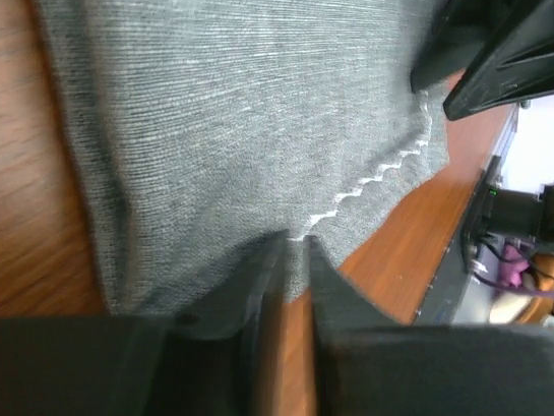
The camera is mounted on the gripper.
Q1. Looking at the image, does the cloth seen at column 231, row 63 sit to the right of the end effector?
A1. Nope.

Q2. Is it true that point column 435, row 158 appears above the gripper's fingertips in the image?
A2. Yep.

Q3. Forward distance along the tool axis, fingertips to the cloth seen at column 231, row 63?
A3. 0.9 in.

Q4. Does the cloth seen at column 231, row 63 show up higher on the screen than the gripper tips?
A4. Yep.

